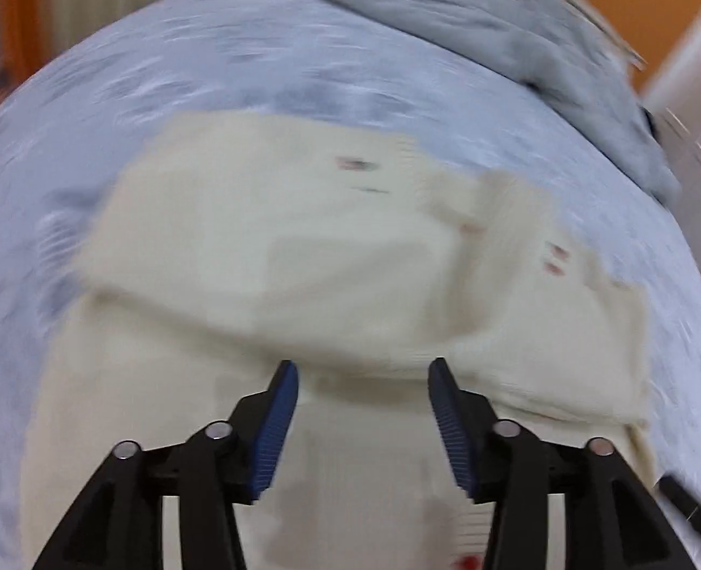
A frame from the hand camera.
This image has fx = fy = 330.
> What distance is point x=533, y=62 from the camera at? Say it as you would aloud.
six hundred twelve millimetres
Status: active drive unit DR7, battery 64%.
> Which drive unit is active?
DR7
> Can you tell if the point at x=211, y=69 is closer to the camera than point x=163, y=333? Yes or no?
no
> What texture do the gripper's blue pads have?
Ridged
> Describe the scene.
A cream-coloured garment or cloth lies partly folded on a pale blue patterned sheet. Two black gripper fingers with ridged blue pads reach in from the bottom of the view. A bundled grey-blue cloth sits at the top right, and the image is somewhat blurry.
